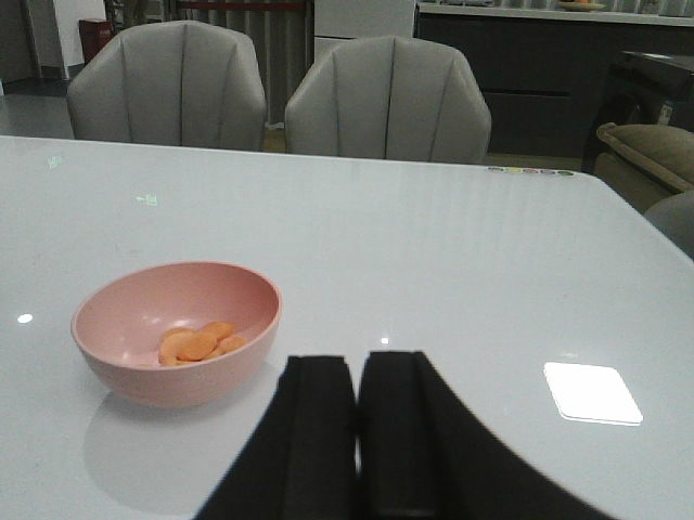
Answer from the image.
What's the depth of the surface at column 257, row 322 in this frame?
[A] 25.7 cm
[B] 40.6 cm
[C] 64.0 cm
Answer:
B
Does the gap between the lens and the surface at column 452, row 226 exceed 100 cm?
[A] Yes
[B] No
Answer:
B
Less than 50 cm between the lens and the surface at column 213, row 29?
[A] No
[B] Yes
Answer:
A
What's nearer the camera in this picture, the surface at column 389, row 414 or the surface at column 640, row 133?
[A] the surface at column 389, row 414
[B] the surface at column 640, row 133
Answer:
A
